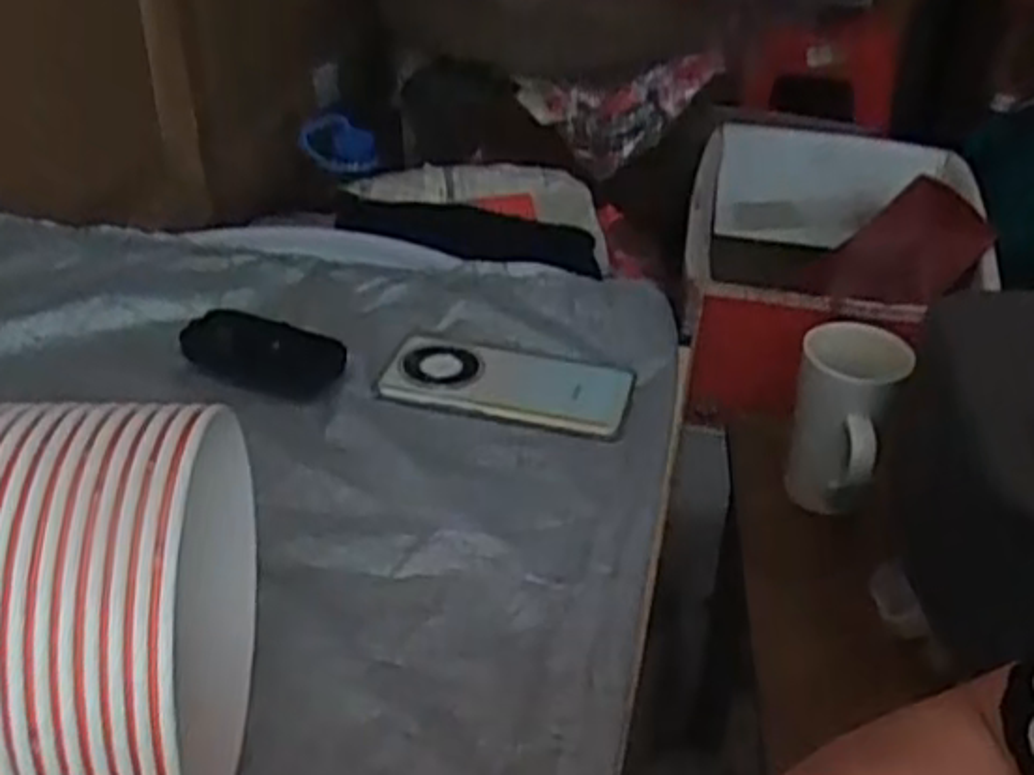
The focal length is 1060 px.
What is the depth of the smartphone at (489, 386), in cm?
72.9
